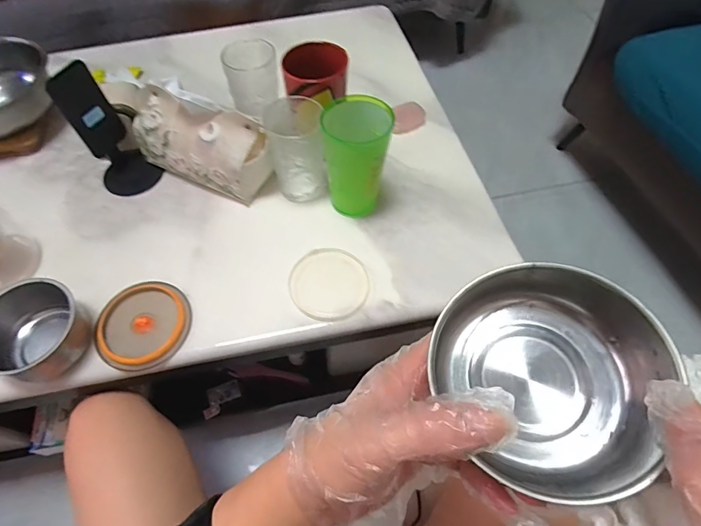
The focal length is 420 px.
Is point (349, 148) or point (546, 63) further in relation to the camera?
point (546, 63)

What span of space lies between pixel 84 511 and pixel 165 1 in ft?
3.864

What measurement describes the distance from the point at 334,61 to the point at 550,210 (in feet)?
2.731

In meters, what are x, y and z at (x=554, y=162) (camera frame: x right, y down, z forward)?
(0.586, -0.290, 1.267)

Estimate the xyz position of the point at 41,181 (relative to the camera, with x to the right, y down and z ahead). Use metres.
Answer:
(-0.482, -0.127, 0.618)

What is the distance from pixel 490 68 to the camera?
1.499m

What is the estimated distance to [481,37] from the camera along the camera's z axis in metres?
1.593

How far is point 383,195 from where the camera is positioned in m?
0.611

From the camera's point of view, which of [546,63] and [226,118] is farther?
[546,63]

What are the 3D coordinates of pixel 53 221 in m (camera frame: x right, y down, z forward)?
(-0.433, -0.060, 0.579)

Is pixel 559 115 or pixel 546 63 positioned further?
pixel 546 63

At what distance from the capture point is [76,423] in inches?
19.16

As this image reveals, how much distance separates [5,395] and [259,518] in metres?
0.411

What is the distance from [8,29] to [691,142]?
62.15 inches

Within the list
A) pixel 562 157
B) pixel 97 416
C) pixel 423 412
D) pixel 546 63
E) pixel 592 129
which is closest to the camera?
pixel 423 412

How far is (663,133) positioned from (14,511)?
1437 mm

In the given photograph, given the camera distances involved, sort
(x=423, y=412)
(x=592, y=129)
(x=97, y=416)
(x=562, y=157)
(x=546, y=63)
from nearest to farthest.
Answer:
(x=423, y=412)
(x=97, y=416)
(x=592, y=129)
(x=562, y=157)
(x=546, y=63)

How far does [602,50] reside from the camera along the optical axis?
0.998 m

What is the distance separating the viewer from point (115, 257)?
55.0 centimetres

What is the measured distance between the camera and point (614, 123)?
104.1cm

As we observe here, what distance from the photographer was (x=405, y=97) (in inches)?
28.26

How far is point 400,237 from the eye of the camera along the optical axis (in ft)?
1.878

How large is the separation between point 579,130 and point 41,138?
51.25 inches
